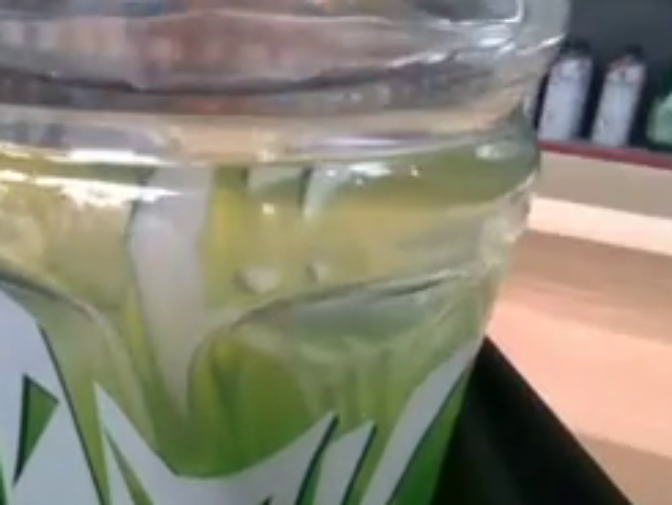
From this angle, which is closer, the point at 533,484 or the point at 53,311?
the point at 53,311

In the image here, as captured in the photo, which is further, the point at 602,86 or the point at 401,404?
the point at 602,86

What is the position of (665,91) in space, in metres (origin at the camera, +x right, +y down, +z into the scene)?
(0.625, -0.308, 2.002)

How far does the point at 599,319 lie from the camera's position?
632mm

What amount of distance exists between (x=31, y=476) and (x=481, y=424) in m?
0.050

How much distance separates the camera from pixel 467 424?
0.339 ft

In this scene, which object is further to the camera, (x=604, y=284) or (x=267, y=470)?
(x=604, y=284)

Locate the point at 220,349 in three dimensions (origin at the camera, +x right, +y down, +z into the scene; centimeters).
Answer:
(-1.0, 0.8, 7.7)

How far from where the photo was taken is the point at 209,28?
7.7 cm

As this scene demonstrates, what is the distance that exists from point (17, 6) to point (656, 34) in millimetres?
2175

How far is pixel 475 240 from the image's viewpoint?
0.088m

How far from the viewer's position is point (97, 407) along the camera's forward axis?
0.077 meters

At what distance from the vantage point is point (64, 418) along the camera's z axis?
7.8cm

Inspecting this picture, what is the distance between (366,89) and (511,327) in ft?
1.935

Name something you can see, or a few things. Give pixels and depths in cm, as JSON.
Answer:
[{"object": "green bottle", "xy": [201, 391], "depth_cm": 7.8}]

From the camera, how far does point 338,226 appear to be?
78 millimetres

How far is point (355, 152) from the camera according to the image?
3.14 inches

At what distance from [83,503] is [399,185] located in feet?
0.134
